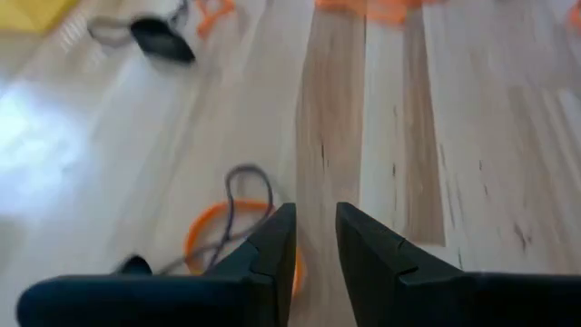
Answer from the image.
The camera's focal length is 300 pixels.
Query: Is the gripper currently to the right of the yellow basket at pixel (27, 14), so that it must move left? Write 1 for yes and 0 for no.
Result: 1
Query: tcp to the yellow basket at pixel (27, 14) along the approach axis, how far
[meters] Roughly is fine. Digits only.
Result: 0.16
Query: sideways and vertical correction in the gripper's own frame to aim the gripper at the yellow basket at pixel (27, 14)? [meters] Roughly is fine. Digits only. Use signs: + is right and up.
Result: -0.22, 0.09
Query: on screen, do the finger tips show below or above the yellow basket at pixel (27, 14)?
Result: below
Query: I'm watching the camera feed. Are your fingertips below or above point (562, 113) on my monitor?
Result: below
